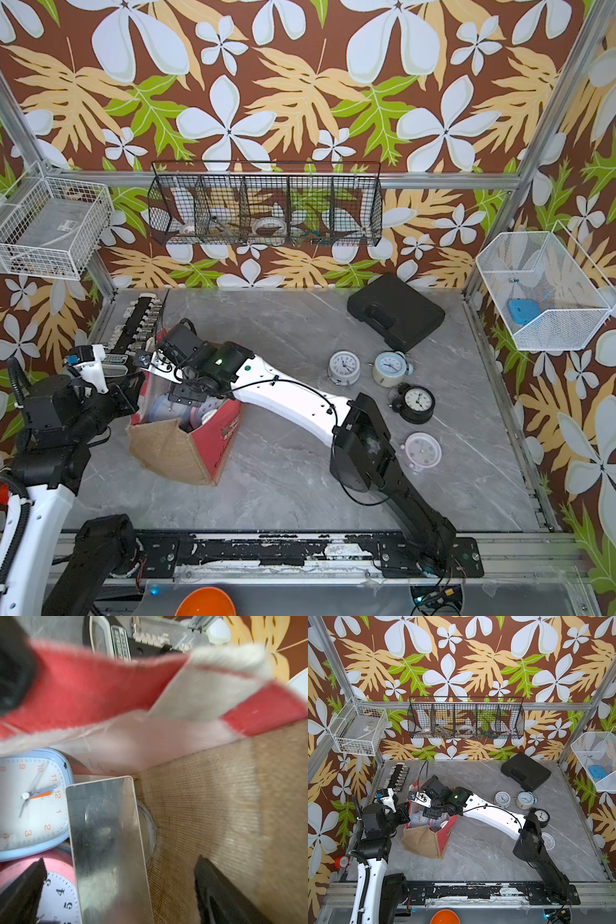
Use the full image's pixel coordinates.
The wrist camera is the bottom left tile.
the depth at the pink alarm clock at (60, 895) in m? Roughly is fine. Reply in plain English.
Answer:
The estimated depth of the pink alarm clock at (60, 895) from the camera is 0.14m.
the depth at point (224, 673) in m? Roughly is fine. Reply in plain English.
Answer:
The estimated depth of point (224, 673) from the camera is 0.07m.
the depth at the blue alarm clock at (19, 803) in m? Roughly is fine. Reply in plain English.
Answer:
The estimated depth of the blue alarm clock at (19, 803) from the camera is 0.14m.
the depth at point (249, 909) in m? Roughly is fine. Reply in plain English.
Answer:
The estimated depth of point (249, 909) from the camera is 0.07m.
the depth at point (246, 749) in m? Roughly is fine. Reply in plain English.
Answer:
The estimated depth of point (246, 749) from the camera is 0.12m.
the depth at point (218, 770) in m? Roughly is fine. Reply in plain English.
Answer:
The estimated depth of point (218, 770) from the camera is 0.13m.
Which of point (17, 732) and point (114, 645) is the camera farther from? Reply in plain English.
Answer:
Seen from the camera, of point (17, 732) and point (114, 645) the further one is point (114, 645).
